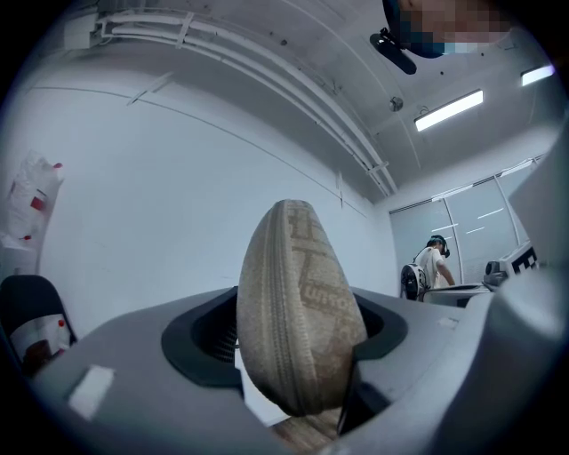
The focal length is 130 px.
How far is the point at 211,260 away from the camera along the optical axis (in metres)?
0.677

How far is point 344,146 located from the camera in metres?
1.459

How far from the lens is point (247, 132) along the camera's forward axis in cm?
101.1

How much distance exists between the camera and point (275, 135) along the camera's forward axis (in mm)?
1247

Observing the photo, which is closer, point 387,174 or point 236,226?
point 236,226

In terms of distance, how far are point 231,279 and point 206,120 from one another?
118.3 centimetres

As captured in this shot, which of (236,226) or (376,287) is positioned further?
(376,287)

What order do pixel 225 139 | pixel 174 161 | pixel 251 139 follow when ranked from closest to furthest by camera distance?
pixel 174 161, pixel 225 139, pixel 251 139

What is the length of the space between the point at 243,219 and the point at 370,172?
1.975 metres

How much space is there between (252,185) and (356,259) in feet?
4.917

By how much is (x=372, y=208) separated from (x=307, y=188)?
188.7 centimetres

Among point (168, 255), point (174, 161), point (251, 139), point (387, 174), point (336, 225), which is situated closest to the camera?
point (168, 255)

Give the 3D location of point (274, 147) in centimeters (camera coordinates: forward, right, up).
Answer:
(116.8, -10.6, 75.4)

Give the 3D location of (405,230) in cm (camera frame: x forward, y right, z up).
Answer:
(190.5, 212.7, -8.1)

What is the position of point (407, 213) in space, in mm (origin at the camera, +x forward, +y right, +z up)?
(1929, 2208, 223)

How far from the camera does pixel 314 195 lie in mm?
1341

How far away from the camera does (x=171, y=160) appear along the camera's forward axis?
62.4 centimetres

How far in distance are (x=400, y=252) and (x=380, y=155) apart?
5.627ft

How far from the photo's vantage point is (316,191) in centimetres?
138.0

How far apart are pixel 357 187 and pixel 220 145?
7.267 feet

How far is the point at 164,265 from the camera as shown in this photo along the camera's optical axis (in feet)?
1.724

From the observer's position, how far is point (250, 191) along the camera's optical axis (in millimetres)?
919

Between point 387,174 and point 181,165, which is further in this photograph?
point 387,174
